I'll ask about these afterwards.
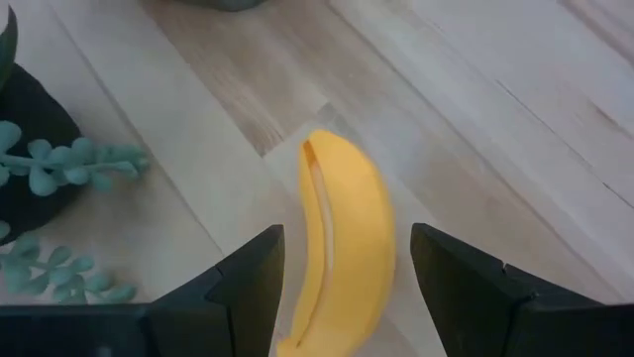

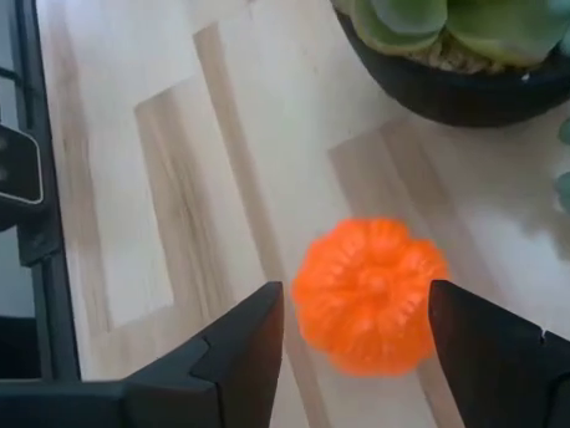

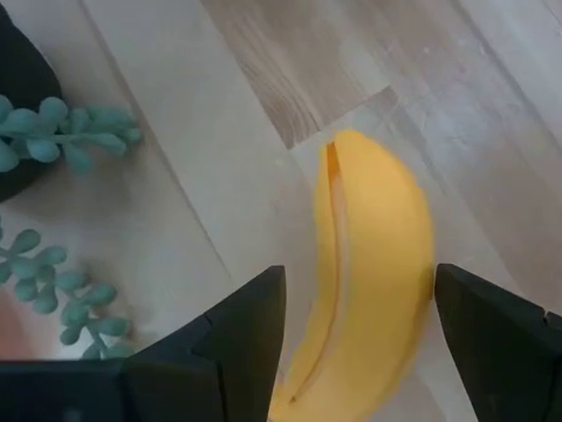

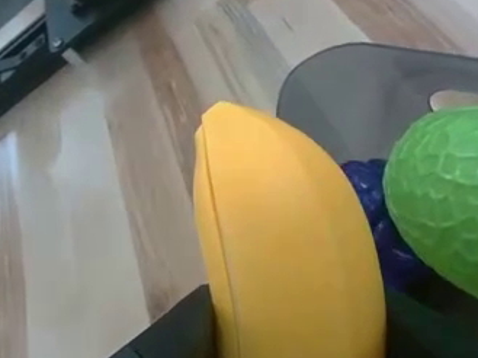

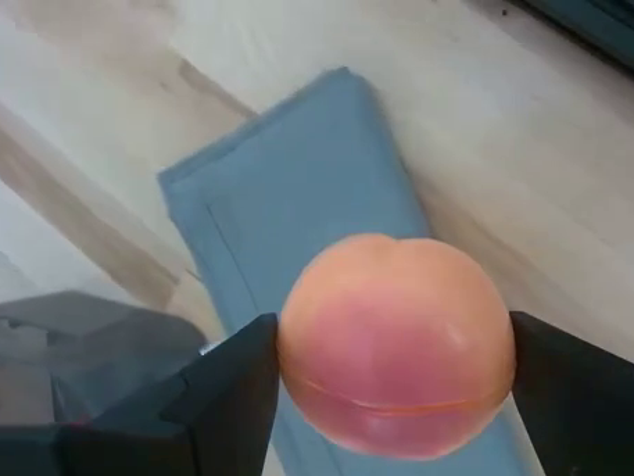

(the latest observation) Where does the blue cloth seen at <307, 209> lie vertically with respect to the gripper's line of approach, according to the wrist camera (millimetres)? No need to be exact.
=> up by 3 millimeters
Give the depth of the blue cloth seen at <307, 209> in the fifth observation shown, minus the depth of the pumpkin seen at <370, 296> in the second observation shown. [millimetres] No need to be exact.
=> 81 millimeters
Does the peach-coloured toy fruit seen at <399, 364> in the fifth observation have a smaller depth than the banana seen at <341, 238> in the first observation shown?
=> yes
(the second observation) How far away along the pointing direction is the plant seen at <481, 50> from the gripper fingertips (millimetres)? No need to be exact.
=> 15 millimeters
